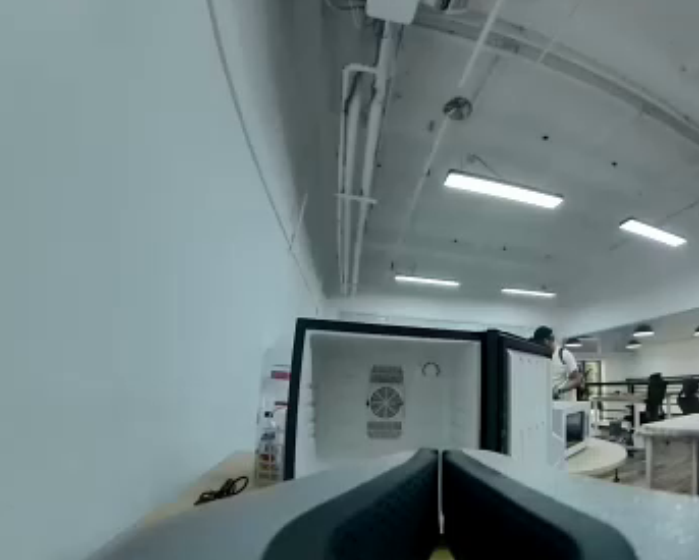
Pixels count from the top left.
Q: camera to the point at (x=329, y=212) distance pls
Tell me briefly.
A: Somewhere near 4.26 meters.
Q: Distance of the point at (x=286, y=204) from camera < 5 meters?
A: Yep
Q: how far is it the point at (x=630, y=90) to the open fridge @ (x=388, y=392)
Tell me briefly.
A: Around 3.16 meters, point to point.
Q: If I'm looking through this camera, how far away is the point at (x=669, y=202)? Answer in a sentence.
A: It's roughly 2.79 meters from the lens.
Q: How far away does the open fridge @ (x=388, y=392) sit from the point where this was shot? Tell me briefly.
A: Roughly 0.79 meters from the viewpoint.
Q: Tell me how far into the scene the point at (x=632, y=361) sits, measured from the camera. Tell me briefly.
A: Close to 3.92 meters.
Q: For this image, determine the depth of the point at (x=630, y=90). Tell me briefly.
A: Roughly 1.73 meters.
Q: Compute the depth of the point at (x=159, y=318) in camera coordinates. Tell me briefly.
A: Somewhere near 0.93 meters.
